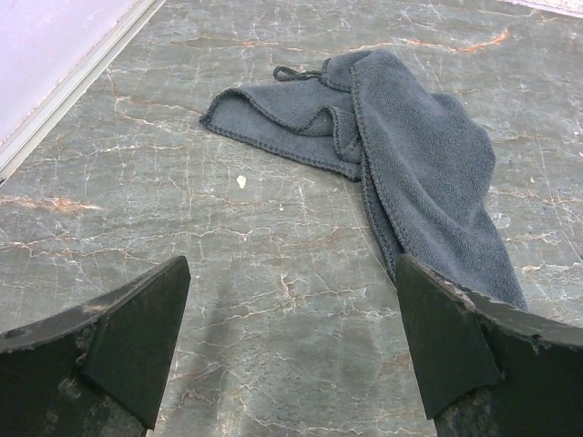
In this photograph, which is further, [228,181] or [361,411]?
[228,181]

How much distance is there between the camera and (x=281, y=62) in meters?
0.32

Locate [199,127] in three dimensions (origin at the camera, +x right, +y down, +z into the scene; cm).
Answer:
(-7.4, -6.9, 27.1)

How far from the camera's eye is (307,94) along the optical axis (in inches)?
11.01

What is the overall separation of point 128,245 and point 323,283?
12.1 cm

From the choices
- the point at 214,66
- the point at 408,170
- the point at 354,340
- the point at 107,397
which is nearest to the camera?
the point at 107,397

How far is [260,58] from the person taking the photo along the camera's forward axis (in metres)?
0.32

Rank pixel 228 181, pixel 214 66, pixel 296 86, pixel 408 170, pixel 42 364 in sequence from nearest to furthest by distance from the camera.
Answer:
pixel 42 364 < pixel 408 170 < pixel 228 181 < pixel 296 86 < pixel 214 66

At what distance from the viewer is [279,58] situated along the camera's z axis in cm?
32.1

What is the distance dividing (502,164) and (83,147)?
0.31m

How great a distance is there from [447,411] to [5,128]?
0.33 metres

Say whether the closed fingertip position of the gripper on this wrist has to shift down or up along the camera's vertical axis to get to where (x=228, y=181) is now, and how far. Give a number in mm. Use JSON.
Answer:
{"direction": "up", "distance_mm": 44}

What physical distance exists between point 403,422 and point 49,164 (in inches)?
10.80

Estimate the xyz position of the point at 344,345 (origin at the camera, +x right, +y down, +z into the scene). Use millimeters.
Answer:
(26, 69, 193)

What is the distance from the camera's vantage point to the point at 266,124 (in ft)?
0.89

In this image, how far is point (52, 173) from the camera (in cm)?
24.1

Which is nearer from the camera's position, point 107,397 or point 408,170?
point 107,397

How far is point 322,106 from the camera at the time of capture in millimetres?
256

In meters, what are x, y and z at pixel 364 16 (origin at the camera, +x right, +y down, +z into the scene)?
(0.070, -0.209, 0.365)

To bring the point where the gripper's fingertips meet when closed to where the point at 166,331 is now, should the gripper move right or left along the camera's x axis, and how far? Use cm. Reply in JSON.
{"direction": "left", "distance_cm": 4.3}

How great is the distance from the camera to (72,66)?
0.31 metres

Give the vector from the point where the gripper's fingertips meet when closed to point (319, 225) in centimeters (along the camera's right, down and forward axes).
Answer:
(1.7, -1.4, 8.3)

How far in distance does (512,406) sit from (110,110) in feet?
1.00

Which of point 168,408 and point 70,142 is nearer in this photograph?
point 168,408

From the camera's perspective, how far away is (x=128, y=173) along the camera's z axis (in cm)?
24.5

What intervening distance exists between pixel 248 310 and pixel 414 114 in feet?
0.56

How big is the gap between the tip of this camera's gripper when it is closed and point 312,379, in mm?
73
